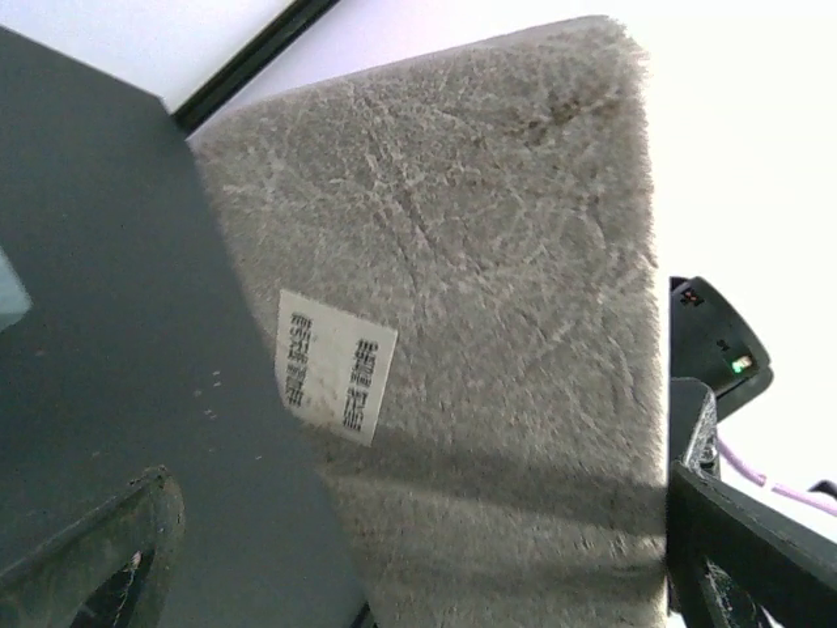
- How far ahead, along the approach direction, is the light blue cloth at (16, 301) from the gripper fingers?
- about 22.8 cm
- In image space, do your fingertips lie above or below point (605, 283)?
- below
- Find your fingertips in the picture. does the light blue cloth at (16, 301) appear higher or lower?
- higher
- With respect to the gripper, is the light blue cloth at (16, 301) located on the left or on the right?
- left
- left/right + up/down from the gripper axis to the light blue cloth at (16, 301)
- left 26.9 cm / down 6.3 cm
